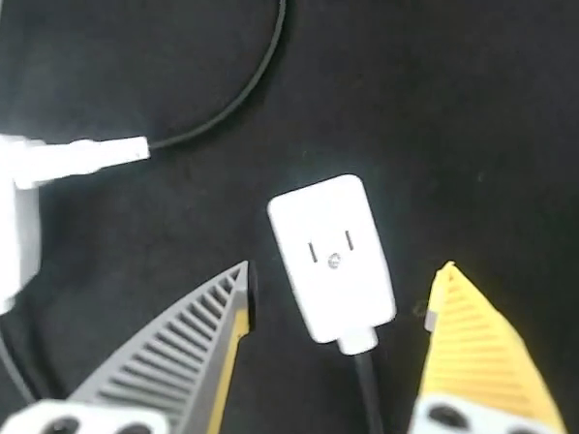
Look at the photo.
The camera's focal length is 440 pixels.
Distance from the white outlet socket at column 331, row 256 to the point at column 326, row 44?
approx 0.074 m
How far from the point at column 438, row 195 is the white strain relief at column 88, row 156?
The distance is about 0.116 m.
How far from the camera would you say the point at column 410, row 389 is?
I'd say 0.157 m.
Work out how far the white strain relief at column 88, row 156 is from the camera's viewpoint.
Estimated at 0.134 m.
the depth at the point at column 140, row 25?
That's 0.150 m.
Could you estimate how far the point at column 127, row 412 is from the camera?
0.073 m.
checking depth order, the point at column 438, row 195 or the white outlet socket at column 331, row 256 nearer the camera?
Looks like the white outlet socket at column 331, row 256.
